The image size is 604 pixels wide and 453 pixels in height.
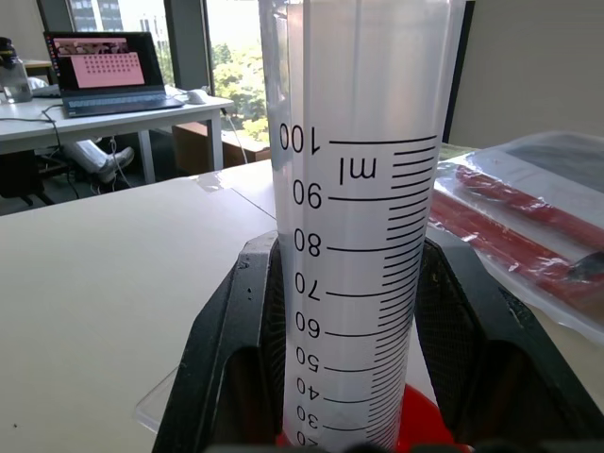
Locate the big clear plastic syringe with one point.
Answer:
(356,209)

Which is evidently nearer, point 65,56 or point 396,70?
point 396,70

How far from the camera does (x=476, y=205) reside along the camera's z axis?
1.140ft

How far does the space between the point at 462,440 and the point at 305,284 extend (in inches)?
1.64

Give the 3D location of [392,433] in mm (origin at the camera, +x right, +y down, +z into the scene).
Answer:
(25, 55, 98)

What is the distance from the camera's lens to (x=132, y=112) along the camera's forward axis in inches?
39.91

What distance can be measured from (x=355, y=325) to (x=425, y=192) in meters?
0.031

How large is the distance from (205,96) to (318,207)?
1118 mm

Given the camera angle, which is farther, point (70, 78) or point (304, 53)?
point (70, 78)

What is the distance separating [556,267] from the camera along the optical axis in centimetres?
29.4

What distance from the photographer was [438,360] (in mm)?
75

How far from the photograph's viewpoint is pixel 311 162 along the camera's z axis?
0.220ft

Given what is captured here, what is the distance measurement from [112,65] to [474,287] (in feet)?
4.099

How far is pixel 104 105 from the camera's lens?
1.048 m

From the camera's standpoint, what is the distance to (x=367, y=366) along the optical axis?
3.31 inches

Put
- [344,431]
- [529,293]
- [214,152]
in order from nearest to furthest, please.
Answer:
[344,431], [529,293], [214,152]

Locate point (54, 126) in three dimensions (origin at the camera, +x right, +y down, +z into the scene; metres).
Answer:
(-0.594, -0.239, 0.909)

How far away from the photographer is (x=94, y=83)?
107.0 centimetres
